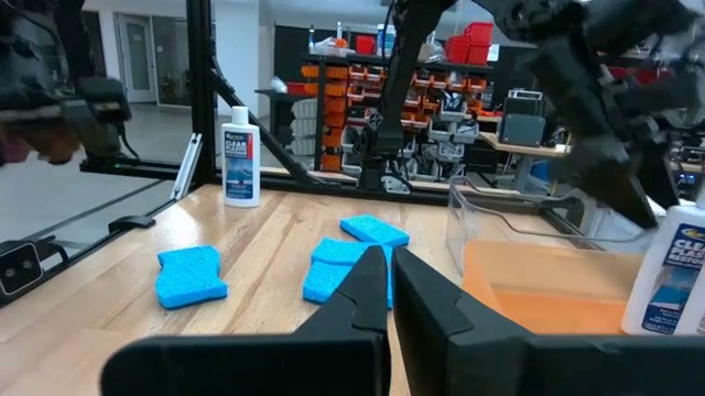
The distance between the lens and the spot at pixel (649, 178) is 36.7 cm.
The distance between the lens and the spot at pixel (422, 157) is 222.1 cm.
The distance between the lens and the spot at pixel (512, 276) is 44.3 cm.
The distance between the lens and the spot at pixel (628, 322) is 38.5 cm.
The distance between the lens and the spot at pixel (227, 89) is 71.3 cm.
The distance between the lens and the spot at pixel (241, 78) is 317.1 cm.
